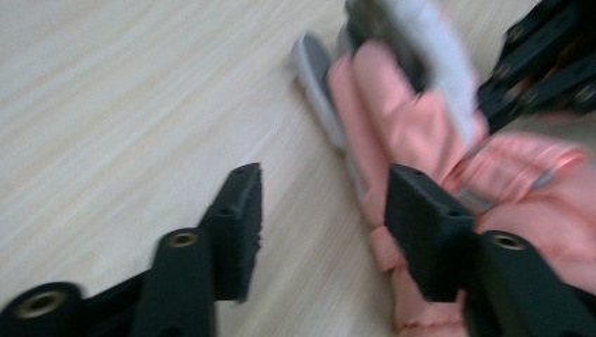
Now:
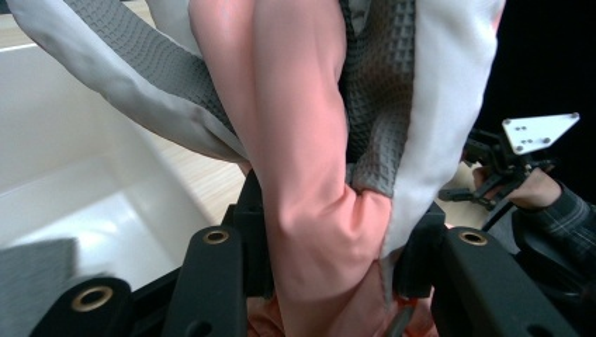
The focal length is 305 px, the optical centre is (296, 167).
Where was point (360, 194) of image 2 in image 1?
moved
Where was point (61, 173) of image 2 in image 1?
out of view
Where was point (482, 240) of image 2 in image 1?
on the gripper
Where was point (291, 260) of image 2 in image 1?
moved
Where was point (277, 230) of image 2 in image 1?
moved
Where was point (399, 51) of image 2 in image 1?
moved
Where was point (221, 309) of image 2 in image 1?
on the gripper
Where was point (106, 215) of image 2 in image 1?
out of view
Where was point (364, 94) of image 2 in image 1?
moved
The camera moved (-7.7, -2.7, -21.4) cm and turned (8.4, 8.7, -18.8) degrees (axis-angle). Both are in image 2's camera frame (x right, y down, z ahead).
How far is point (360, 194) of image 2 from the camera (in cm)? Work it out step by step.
Same point in image 1: it moved, so can't triangulate
Depth: about 7.1 cm
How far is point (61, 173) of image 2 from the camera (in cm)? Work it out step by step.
Same point in image 1: out of view, so can't triangulate
Depth: about 28.8 cm
